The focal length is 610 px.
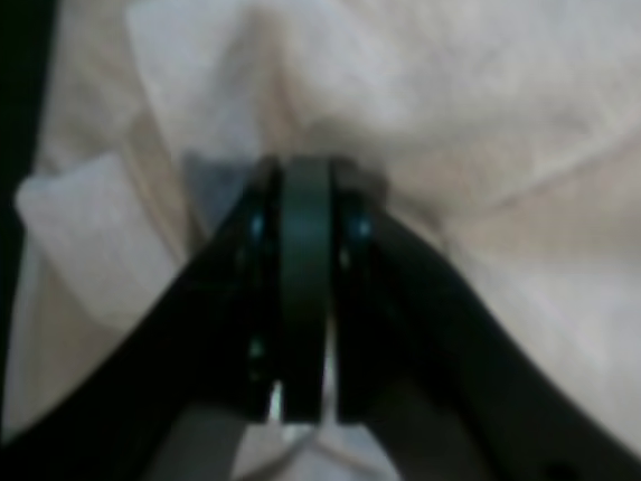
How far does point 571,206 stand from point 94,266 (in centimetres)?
11.3

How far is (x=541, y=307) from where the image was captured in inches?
5.52

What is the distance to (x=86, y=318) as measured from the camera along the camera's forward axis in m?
0.157

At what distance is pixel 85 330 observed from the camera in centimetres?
15.9

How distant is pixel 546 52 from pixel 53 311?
134 millimetres

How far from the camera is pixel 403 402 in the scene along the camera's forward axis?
81 mm

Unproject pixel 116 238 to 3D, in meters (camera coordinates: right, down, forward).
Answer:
(-0.050, 0.000, 0.149)

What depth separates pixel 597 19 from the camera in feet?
0.408

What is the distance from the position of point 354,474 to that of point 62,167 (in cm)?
10.6

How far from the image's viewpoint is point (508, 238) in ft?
0.457

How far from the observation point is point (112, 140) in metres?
0.148

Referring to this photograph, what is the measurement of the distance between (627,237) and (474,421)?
0.092 meters

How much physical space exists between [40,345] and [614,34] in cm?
15.6

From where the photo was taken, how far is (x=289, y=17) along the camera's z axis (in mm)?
129

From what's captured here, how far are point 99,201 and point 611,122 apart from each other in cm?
11.7

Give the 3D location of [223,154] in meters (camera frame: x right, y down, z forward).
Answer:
(-0.022, -0.019, 0.136)

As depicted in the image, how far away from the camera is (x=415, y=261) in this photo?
8.9 cm

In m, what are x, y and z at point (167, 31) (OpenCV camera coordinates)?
(-0.034, -0.046, 0.136)
